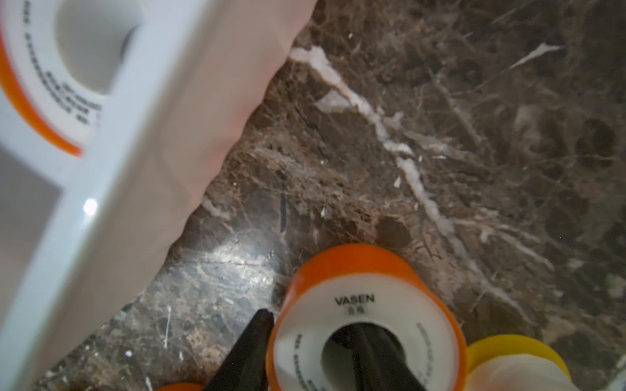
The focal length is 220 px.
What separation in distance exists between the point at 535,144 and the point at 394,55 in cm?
6.5

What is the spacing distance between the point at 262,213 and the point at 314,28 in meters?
0.07

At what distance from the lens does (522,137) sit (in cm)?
8.7

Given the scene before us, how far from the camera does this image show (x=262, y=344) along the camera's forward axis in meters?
0.08

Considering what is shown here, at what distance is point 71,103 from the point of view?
0.231 feet

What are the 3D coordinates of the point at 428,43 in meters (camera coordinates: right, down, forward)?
(0.045, -0.054, 0.084)

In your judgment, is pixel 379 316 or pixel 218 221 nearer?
pixel 379 316

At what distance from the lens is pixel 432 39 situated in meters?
0.08

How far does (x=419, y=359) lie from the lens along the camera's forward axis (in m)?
0.08

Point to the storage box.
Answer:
[203,101]

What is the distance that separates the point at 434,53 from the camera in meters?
0.09

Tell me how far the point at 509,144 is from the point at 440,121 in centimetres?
2.9

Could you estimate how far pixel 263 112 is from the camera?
93 mm

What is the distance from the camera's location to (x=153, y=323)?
113 mm

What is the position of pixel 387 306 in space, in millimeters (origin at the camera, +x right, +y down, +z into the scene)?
(26, 36, 75)

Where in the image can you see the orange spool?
(368, 267)

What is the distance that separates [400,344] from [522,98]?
99 mm
